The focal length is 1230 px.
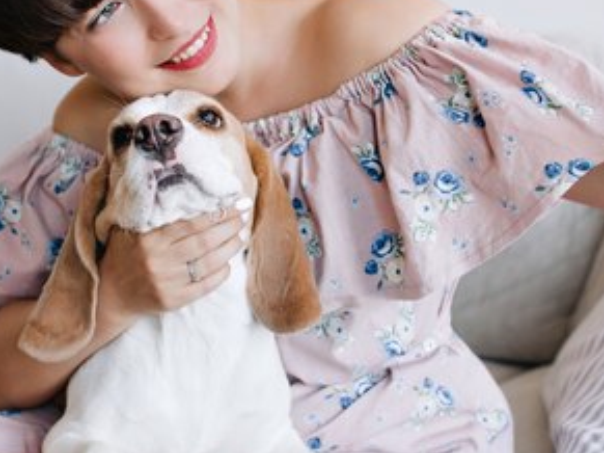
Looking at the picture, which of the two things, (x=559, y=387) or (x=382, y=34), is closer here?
(x=382, y=34)

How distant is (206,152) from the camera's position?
1.06 m

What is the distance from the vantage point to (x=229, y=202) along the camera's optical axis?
1.10 meters

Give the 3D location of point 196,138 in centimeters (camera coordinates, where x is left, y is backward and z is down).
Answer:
(9, -105, -8)

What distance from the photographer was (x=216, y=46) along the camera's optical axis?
1.26m

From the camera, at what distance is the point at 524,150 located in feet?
3.85

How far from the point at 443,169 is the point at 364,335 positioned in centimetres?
20

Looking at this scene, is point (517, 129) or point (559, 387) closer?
point (517, 129)

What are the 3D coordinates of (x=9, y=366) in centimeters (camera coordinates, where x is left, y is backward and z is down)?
(30, -127, 14)

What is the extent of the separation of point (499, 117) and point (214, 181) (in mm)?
297

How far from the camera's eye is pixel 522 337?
1812 millimetres

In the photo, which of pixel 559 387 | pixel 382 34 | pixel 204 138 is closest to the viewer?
pixel 204 138

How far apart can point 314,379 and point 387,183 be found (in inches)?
8.8

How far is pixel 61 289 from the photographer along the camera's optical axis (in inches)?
44.4

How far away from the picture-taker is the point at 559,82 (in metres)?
1.19

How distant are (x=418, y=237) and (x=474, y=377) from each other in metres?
0.23

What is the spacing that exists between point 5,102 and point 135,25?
1.71m

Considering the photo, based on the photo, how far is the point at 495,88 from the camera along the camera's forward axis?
1190 mm

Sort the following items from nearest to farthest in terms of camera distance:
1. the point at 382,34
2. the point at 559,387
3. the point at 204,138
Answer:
the point at 204,138 → the point at 382,34 → the point at 559,387

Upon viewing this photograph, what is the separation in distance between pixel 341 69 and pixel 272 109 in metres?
0.09

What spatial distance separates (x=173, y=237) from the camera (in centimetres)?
110

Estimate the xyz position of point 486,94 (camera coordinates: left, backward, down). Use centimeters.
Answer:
(-18, -119, -13)
